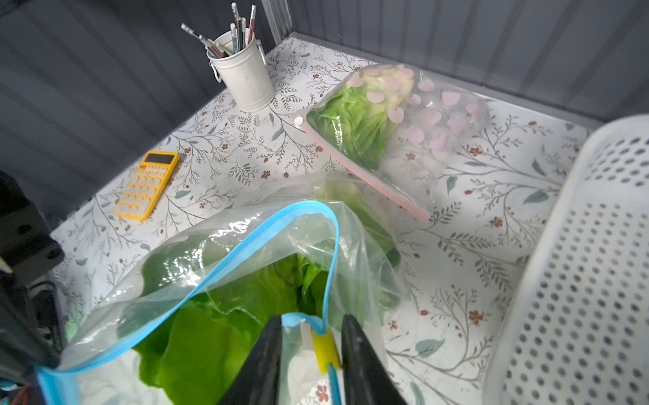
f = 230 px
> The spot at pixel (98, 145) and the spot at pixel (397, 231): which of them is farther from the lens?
the spot at pixel (98, 145)
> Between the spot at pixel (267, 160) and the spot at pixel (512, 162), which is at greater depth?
the spot at pixel (267, 160)
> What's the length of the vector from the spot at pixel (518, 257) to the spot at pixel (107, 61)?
753 millimetres
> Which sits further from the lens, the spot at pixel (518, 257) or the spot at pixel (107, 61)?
the spot at pixel (107, 61)
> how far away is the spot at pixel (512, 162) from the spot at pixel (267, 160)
379 millimetres
